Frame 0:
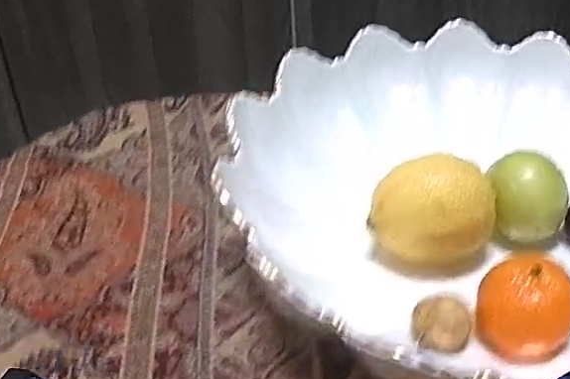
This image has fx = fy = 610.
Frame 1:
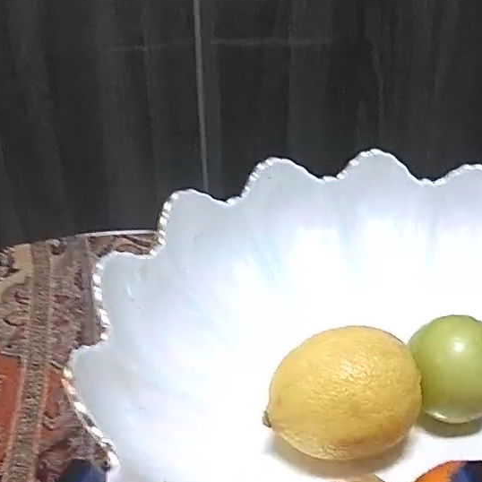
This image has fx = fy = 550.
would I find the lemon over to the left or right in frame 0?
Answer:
right
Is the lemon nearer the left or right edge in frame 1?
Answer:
right
